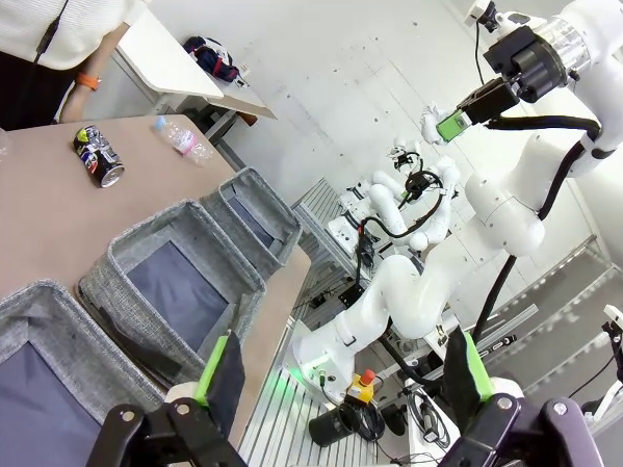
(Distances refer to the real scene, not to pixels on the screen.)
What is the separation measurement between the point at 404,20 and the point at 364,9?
0.38m

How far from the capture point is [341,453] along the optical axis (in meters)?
0.86

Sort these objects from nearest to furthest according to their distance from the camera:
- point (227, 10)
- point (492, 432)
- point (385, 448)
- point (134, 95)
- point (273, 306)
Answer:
point (492, 432), point (273, 306), point (385, 448), point (134, 95), point (227, 10)

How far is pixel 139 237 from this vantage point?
54.6 centimetres

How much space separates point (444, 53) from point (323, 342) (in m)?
3.11

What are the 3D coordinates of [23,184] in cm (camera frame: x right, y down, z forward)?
(-41.8, -7.4, 43.1)

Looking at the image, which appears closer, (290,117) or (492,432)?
(492,432)

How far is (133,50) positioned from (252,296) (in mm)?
974

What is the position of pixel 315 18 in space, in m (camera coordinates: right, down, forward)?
(0.025, -2.065, 3.221)

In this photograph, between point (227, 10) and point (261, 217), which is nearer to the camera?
point (261, 217)

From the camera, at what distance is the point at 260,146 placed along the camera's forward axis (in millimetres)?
3748

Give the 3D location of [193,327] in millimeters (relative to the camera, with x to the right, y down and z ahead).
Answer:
(-185, 146, 561)

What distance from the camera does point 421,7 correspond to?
2.97m

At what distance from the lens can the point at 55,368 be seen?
32.4cm

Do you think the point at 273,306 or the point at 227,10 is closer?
the point at 273,306

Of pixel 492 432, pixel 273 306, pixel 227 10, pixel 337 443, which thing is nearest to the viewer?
pixel 492 432

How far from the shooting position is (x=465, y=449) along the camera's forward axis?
7.3 cm

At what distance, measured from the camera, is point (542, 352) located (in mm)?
2826

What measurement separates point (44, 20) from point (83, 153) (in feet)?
0.82

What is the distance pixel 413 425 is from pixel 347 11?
342.2 cm

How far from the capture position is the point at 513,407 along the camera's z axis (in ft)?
0.28

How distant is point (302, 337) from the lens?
1034mm

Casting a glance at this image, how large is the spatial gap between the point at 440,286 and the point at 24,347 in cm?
79.7
